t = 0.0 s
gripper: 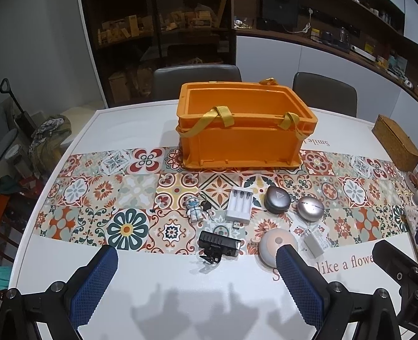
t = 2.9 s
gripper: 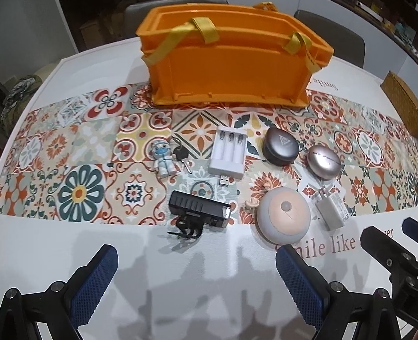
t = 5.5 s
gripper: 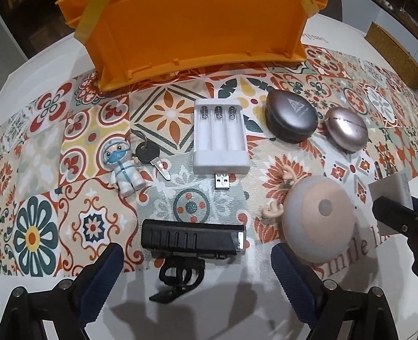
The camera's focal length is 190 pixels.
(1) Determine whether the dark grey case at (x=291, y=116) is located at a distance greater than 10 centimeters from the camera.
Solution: Yes.
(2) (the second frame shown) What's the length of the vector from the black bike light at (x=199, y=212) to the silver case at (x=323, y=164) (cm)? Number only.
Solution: 19.5
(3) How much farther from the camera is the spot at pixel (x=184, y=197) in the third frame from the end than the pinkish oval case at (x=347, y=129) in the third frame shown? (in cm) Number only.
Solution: 23.2
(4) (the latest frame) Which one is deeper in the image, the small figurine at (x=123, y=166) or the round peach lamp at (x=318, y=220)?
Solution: small figurine
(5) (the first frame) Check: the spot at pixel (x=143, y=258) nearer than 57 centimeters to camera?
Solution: Yes.
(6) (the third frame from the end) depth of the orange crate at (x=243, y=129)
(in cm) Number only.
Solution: 36.7
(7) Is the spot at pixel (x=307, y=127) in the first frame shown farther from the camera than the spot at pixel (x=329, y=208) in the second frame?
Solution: Yes.
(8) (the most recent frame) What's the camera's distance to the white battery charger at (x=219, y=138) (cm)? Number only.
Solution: 17.5
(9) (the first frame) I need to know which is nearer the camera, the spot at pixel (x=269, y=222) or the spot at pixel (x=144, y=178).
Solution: spot at pixel (x=269, y=222)
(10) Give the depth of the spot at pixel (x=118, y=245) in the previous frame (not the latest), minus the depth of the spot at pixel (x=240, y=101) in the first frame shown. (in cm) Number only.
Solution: -29.2
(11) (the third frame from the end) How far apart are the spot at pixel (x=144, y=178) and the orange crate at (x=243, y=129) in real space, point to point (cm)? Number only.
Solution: 24.9
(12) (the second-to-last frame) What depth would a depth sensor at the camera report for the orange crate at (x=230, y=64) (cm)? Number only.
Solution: 25.5
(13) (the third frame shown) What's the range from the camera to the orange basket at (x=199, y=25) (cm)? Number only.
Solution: 16.6
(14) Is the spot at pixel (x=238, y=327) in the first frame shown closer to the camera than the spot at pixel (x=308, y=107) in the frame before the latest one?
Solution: Yes.
